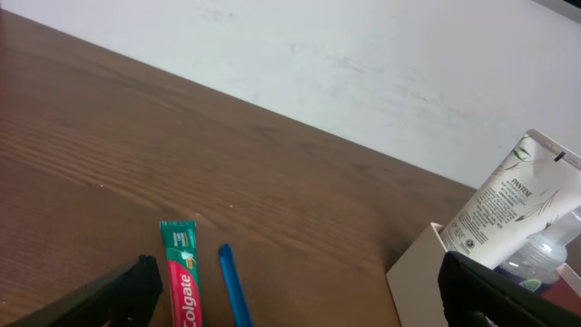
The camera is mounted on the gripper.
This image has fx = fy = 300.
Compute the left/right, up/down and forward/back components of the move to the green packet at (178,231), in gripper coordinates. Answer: 110 millimetres to the left / 110 millimetres down / 155 millimetres forward.
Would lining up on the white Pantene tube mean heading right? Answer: Yes.
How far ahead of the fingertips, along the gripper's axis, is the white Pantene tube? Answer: 136 millimetres.
